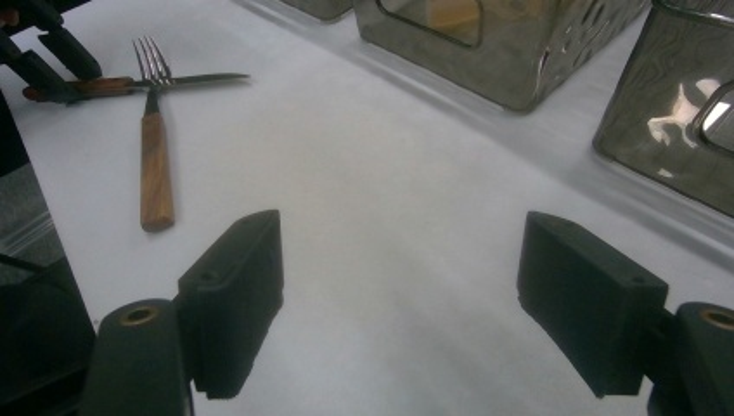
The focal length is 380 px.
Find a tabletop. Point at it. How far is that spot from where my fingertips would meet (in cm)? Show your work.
Where the fingertips would meet: at (396, 230), depth ≈ 11.2 cm
Tabletop: at (390, 174), depth ≈ 20.9 cm
Ahead = object depth − fingertip depth = 20.9 − 11.2 = 9.7 cm
Right of the fingertips ≈ 0.4 cm
Down from the fingertips ≈ -2.5 cm
Distance = √(ahead² + right² + down²) = √(9.7² + 0.4² + (-2.5)²) = 10.0 cm
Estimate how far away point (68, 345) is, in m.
0.231
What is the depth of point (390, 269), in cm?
17.7
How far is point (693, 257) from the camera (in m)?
0.157
